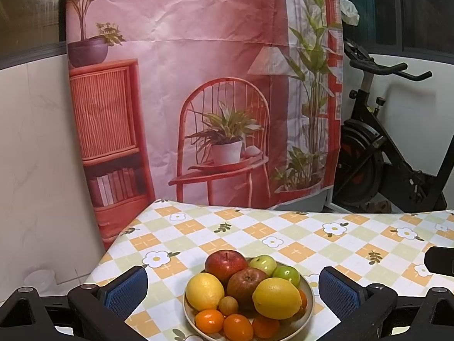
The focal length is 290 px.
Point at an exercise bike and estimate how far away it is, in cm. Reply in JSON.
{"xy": [365, 175], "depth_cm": 148.7}
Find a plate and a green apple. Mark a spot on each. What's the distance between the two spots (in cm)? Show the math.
Plate: at (292, 326), depth: about 37.1 cm
Green apple: at (264, 262), depth: about 46.0 cm
Difference across the image: about 8.3 cm
Depth difference = 46.0 - 37.1 = 8.9 cm
Total distance = sqrt(difference across the image^2 + depth difference^2) = sqrt(8.3^2 + 8.9^2) = 12.2 cm
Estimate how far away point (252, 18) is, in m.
0.945
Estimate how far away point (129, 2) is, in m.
0.692
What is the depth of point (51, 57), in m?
0.844
